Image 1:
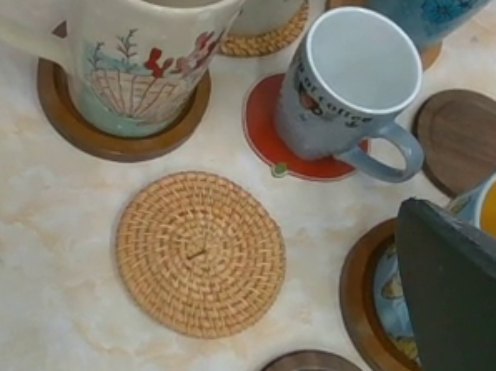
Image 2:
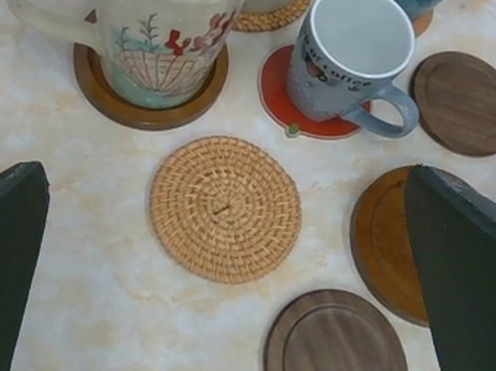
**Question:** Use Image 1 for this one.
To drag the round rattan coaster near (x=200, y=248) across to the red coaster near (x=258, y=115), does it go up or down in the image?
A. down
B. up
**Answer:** B

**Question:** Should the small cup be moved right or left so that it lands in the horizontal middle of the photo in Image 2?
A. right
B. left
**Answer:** B

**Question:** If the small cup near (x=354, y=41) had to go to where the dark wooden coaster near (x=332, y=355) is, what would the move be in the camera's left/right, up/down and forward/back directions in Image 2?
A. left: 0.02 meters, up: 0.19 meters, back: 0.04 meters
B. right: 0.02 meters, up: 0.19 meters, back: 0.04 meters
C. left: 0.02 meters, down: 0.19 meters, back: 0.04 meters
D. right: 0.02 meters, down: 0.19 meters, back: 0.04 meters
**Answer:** C

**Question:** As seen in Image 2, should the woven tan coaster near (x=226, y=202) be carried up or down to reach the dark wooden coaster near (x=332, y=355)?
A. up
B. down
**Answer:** B

